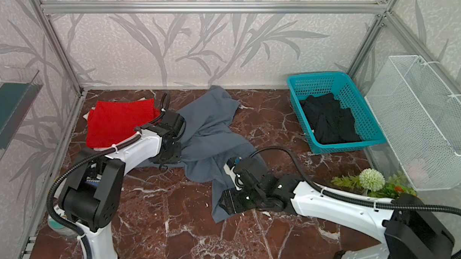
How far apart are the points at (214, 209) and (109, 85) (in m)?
0.748
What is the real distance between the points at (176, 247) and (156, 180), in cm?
23.1
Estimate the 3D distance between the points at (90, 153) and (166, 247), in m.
0.451
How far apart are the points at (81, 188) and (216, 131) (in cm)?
63.8
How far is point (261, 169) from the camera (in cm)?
66.6
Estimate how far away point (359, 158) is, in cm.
102.4
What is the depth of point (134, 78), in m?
1.247
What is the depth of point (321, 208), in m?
0.544
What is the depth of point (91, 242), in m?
0.556
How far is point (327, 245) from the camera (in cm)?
82.6
